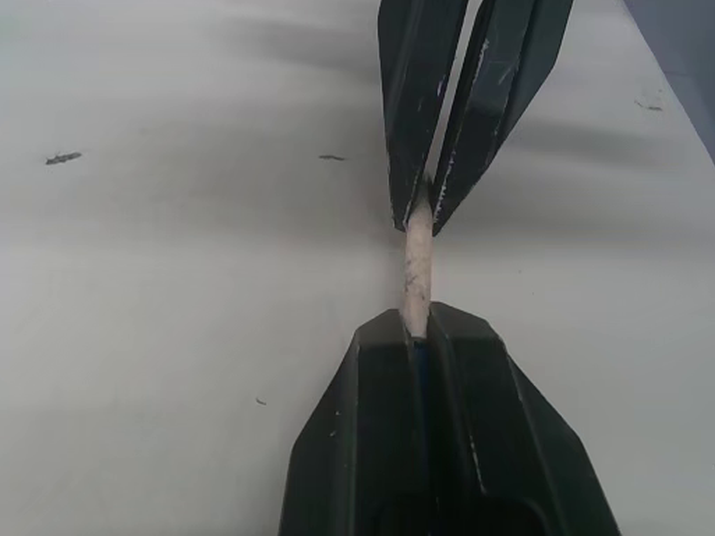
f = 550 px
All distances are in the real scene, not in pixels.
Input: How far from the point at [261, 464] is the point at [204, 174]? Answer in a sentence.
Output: A straight line from the point at [204, 174] to the point at [261, 464] would be 6.7 cm long.
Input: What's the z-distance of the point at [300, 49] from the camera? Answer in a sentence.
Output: The camera is separated from the point at [300, 49] by 15.6 cm.
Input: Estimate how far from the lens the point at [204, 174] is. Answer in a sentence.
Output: The camera is separated from the point at [204, 174] by 12.5 cm.
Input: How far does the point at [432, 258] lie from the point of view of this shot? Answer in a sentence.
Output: The z-distance from the camera to the point at [432, 258] is 11.4 cm.
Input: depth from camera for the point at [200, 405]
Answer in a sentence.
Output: Relative to the camera, the point at [200, 405] sits at a depth of 9.3 cm.
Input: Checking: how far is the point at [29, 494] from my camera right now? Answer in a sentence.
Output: Relative to the camera, the point at [29, 494] sits at a depth of 8.4 cm.
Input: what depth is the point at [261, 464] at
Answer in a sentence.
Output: Relative to the camera, the point at [261, 464] sits at a depth of 8.8 cm.
